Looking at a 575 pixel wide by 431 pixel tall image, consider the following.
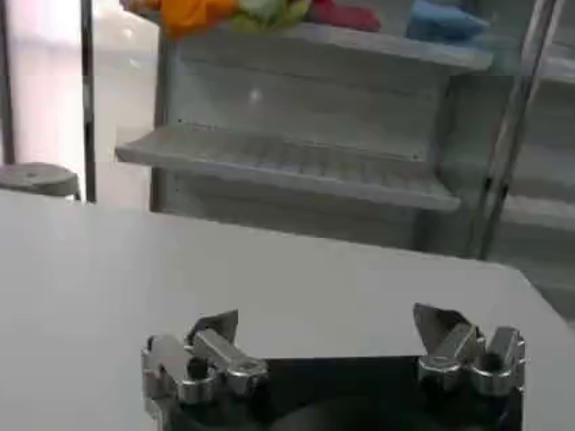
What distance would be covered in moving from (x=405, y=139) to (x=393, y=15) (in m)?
0.378

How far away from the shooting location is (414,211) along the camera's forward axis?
4.854 ft

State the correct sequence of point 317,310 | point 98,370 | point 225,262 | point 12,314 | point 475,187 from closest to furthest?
point 98,370
point 12,314
point 317,310
point 225,262
point 475,187

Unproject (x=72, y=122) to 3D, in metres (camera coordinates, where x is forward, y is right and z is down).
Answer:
(1.761, -0.813, -0.353)

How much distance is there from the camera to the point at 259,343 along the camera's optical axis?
0.390 metres

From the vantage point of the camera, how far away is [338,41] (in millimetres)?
1034

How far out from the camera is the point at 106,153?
131.3 cm

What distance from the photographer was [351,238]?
1.537m

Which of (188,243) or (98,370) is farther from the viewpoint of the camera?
(188,243)

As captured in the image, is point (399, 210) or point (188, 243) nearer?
point (188, 243)

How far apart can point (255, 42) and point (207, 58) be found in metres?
0.158

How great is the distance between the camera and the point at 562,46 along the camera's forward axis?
1.295 meters

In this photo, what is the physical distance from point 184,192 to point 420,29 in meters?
0.909

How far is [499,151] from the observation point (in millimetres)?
979

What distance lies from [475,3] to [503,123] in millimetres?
531

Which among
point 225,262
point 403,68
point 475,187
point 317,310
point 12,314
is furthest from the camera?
point 403,68

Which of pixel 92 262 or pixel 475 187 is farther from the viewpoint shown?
pixel 475 187

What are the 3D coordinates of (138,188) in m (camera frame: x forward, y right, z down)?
(1.610, -0.518, -0.094)

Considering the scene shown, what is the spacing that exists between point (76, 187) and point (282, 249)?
4.363ft

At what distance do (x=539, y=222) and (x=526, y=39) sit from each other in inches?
18.39

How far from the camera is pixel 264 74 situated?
1421 mm

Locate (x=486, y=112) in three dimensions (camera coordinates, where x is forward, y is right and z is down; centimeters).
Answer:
(107.2, 49.0, -25.3)

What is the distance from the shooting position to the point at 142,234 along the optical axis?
56.8 cm
